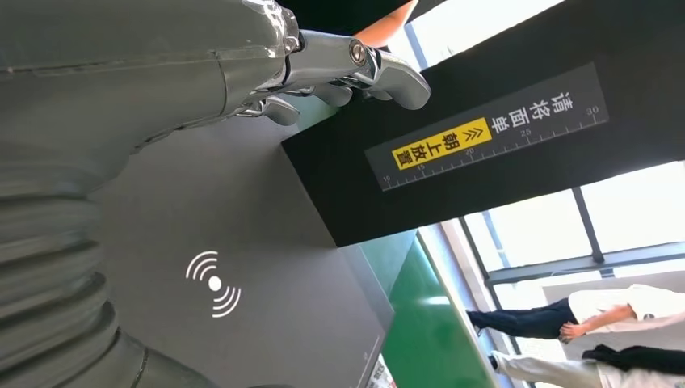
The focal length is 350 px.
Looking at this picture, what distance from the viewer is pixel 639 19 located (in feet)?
0.790

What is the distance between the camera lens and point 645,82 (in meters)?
0.251

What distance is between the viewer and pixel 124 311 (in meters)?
0.218

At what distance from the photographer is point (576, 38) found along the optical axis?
0.258 meters

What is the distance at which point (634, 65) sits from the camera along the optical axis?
250 mm

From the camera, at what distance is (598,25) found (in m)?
0.250
